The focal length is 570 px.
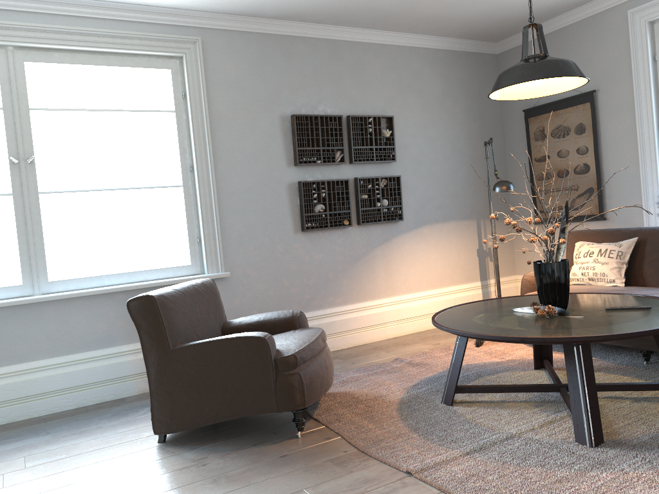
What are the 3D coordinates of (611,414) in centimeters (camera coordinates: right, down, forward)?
(137, 83, 277)

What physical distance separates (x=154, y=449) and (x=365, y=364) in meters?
1.77

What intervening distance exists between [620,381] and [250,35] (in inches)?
141

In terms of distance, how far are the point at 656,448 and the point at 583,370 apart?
40 centimetres

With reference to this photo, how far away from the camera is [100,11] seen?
156 inches

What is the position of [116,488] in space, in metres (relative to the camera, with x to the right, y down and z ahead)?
(-0.93, 1.07, 2.50)

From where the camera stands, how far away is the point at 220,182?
4.39 m

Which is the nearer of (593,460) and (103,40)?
(593,460)

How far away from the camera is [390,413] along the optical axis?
3089mm

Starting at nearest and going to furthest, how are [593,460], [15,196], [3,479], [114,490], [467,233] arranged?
1. [593,460]
2. [114,490]
3. [3,479]
4. [15,196]
5. [467,233]

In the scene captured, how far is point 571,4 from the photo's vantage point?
4864 millimetres

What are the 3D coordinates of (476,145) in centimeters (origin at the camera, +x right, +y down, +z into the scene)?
(147, -99, 572)

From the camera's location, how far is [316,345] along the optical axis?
309 cm

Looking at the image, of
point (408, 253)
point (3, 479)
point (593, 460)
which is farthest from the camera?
point (408, 253)

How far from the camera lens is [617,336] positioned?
7.83 ft

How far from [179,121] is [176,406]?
7.33 ft

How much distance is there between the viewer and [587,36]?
499cm

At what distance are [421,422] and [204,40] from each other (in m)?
3.18

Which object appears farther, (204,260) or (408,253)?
(408,253)

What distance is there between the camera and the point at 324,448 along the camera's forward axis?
272cm

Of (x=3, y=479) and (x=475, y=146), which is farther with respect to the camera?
(x=475, y=146)

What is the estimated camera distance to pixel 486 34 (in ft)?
18.0

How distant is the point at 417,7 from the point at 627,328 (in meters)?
3.16
